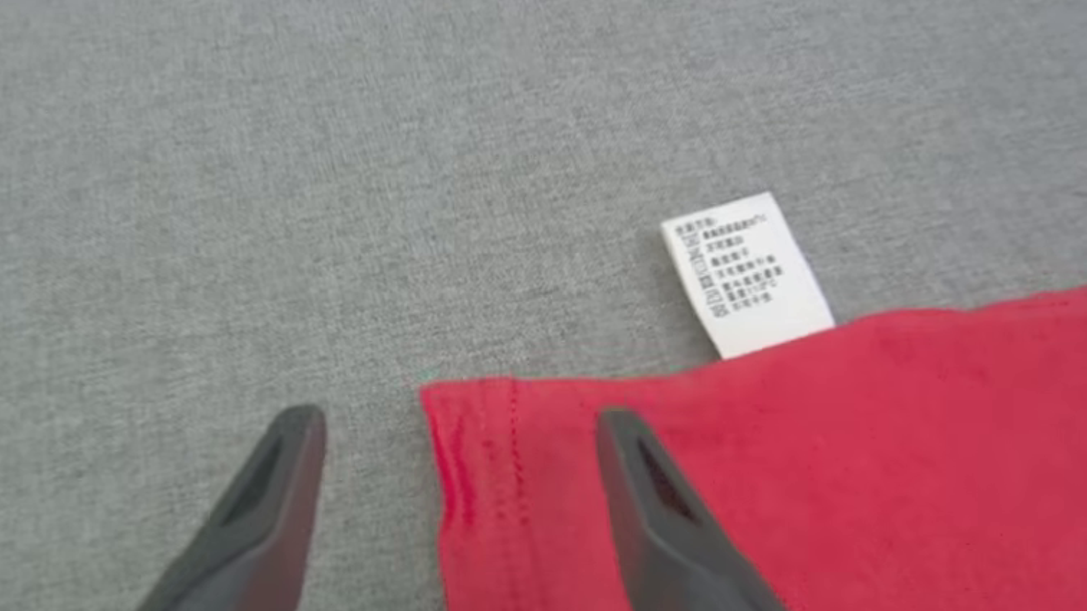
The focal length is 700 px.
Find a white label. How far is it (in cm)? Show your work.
Pixel: (749, 275)
Edges: (716, 205), (776, 342)
Span in the image = sqrt((776 - 716)^2 + (342 - 205)^2) = 150 px
Physical span ≈ 3.2 cm
Distance from the camera = focal length * physical span / span in the image = 700 * 3.2 / 150 = 14.9 cm
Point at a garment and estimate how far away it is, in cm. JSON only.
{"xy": [1002, 574], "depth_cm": 13.0}
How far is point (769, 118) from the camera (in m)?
0.16
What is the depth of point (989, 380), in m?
0.14
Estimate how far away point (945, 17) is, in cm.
17.3
